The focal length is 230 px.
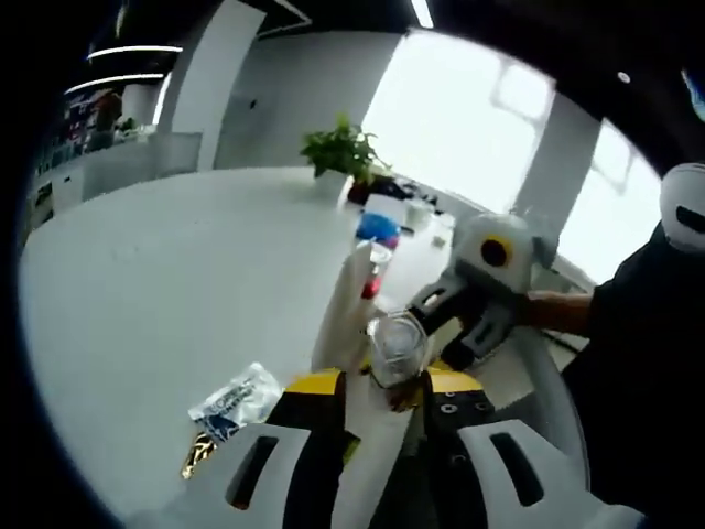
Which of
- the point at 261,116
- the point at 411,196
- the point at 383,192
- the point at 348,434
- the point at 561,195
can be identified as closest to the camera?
the point at 348,434

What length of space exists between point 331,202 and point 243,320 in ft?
2.395

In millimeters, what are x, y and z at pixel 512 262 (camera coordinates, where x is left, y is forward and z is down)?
(-109, 163, -7)

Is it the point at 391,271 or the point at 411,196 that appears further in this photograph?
the point at 411,196

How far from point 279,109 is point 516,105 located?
2.585 metres

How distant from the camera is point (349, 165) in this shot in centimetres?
91.0

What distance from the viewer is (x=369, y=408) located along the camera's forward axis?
0.840 ft

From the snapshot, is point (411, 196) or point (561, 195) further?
point (561, 195)

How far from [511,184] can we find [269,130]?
2754 millimetres

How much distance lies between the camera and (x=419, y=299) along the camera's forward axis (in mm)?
201

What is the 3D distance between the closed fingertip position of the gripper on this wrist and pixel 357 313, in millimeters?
108

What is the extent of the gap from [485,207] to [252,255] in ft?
7.011

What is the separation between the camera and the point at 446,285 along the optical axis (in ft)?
0.681

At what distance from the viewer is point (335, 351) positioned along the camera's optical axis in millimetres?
230

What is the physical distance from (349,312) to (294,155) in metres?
2.662

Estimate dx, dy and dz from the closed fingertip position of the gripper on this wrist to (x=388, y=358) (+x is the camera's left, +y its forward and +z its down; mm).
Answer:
(-9, -11, -6)

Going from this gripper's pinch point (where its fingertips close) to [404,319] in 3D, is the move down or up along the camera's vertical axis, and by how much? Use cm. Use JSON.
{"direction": "up", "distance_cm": 2.4}

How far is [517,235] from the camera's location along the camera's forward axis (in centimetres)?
16.1

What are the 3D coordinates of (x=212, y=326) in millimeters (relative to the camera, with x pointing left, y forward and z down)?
(230, 262, 77)

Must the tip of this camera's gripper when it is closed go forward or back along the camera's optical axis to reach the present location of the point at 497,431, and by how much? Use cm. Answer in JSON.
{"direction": "back", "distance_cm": 7.2}

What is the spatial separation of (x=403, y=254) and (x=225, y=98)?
2.696 meters

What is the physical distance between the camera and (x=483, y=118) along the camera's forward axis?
1.706 meters

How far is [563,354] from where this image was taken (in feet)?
6.055

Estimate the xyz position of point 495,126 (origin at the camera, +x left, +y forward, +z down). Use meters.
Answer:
(-1.134, 1.700, -1.387)

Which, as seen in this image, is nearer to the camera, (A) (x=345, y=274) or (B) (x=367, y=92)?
(A) (x=345, y=274)

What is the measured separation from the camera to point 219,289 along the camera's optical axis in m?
0.324

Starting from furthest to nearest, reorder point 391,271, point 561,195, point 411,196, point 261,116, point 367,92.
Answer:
point 261,116
point 367,92
point 561,195
point 411,196
point 391,271
